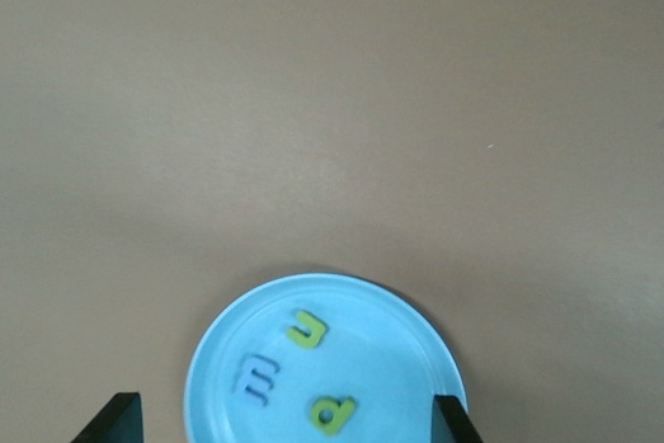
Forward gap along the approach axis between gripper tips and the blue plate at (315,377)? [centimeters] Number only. 20
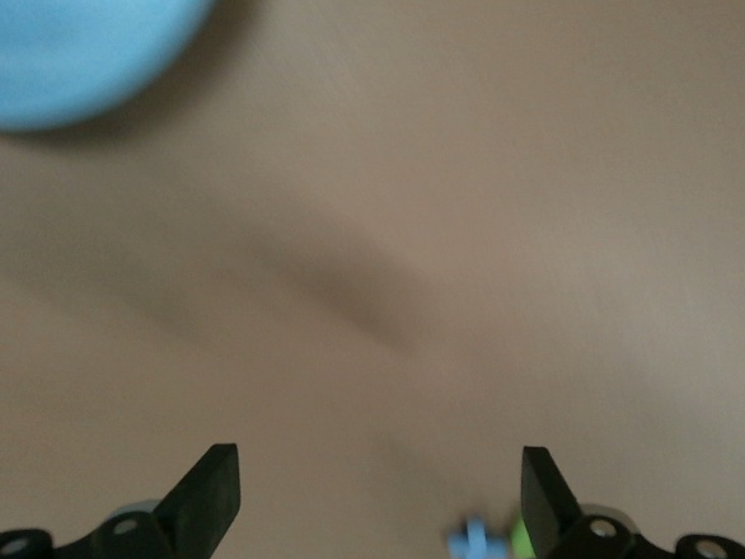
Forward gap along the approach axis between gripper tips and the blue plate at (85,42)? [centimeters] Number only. 5
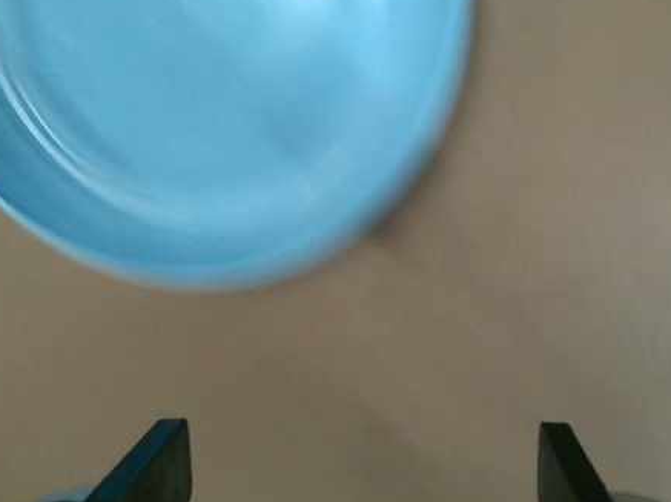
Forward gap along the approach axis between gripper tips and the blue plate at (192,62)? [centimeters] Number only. 7
